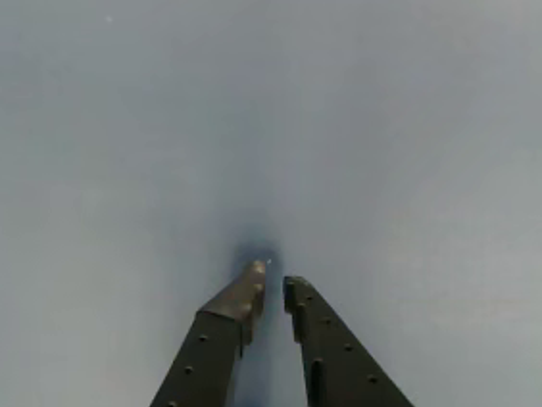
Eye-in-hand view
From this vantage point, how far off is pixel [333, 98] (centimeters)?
Its depth is about 15.7 cm.
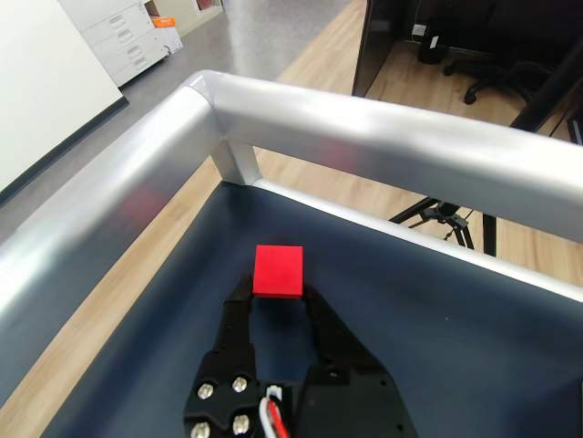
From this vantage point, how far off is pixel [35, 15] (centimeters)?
Its depth is about 90.2 cm.
